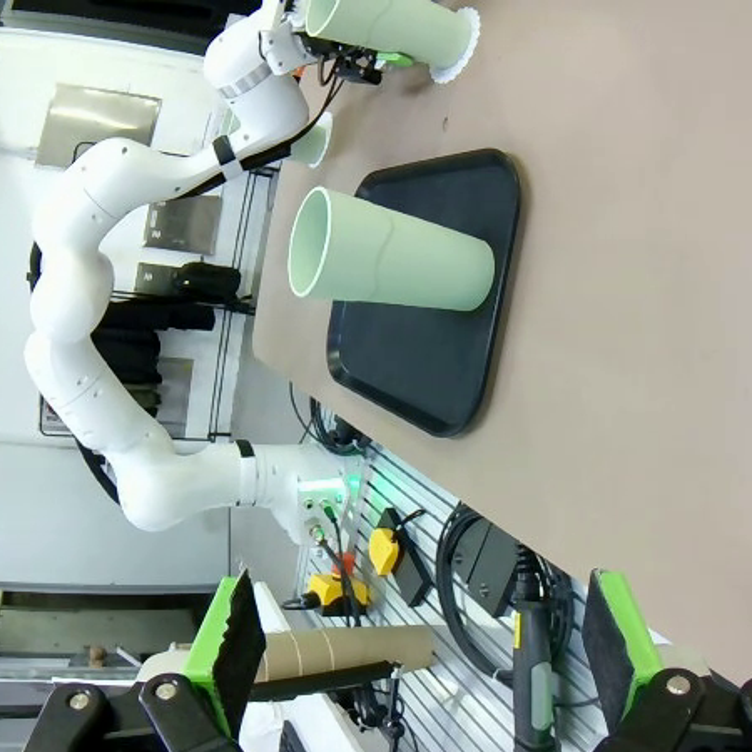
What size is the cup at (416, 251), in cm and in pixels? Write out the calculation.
Physical size ≈ 17.1 cm
Opposite edges: (291, 240), (493, 258)
Size in the image = sqrt((493 - 291)^2 + (258 - 240)^2) = 203 px
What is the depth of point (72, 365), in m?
0.782
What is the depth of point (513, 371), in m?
0.481
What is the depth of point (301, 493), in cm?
101.1
